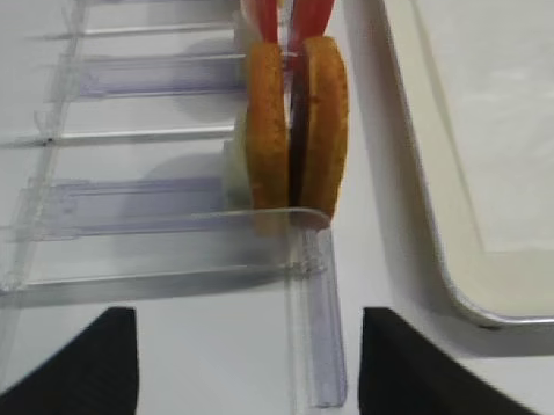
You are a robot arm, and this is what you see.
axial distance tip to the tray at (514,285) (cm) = 16.9
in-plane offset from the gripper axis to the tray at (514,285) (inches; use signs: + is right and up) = 5.7, -3.0
